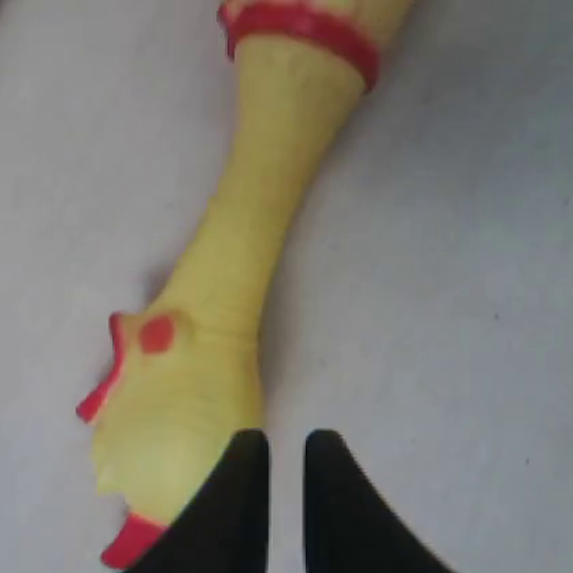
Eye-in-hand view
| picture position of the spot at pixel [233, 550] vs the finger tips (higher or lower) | lower |
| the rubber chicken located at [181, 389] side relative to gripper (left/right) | left |
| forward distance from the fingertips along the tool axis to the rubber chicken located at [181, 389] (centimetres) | 6.4 |
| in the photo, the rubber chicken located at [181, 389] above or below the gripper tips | above |
